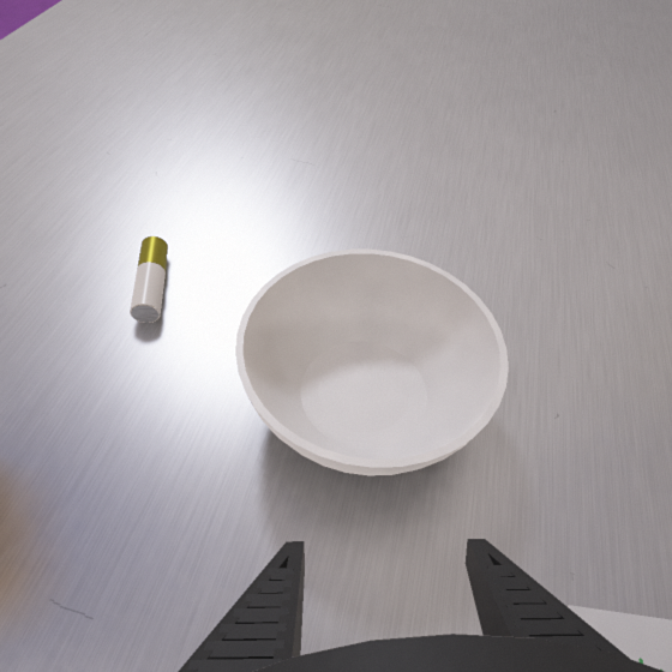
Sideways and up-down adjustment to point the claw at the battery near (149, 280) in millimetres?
Adjust 103 mm to the left and 19 mm up.
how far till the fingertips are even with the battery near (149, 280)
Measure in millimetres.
169 mm in the pointing direction.
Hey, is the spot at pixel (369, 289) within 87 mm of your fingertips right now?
No
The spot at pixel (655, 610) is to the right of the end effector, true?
Yes
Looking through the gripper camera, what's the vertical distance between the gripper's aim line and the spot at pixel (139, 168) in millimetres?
That's 68 mm up, gripper frame.
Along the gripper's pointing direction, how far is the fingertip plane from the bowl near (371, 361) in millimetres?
Roughly 143 mm.
